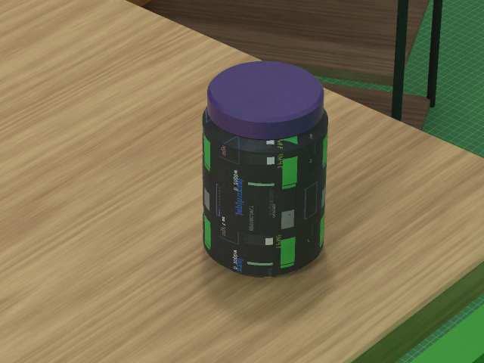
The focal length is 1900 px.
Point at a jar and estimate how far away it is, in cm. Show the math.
Position in the image: (264, 169)
Opposite edges: (265, 61), (265, 277)
Size in the image = 277 - 61 = 216 px
Physical size ≈ 12.5 cm
Depth = focal length · physical size / size in the image = 1900 · 12.5 / 216 = 110.0 cm
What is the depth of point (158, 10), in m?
2.280
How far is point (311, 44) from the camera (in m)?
2.214
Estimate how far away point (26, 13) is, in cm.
138.2
